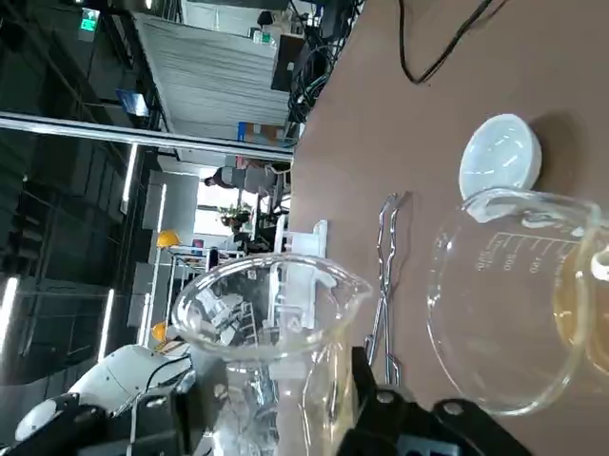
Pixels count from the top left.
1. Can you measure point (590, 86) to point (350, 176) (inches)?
Roughly 17.2 in
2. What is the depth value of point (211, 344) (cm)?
Roughly 10.9 cm
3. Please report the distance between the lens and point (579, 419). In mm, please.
Roughly 194 mm
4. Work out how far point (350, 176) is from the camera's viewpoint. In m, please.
Roughly 0.635 m
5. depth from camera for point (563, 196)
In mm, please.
Roughly 215 mm
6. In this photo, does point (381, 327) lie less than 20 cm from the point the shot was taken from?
No
